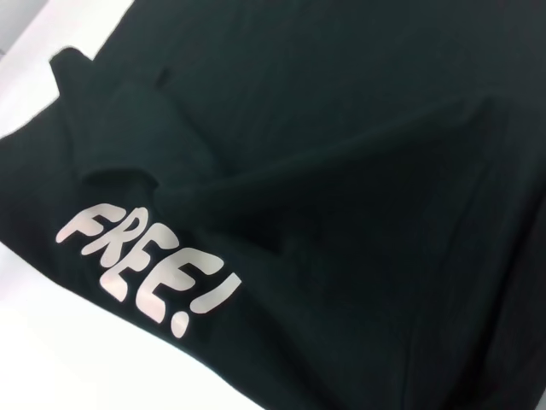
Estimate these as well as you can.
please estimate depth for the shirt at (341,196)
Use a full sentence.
The range from the camera to the shirt at (341,196) is 32.5 centimetres.
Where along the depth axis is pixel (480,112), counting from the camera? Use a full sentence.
In this image, the depth of pixel (480,112) is roughly 30.3 centimetres.
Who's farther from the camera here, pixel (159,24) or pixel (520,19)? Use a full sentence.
For pixel (159,24) versus pixel (520,19), the deeper object is pixel (159,24).
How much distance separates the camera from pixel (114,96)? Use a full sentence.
Pixel (114,96) has a depth from the camera of 52.1 centimetres.
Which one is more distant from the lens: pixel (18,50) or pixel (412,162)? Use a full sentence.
Between pixel (18,50) and pixel (412,162), the object deeper in the scene is pixel (18,50).
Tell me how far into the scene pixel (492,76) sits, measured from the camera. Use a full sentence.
The photo places pixel (492,76) at a depth of 31.2 centimetres.
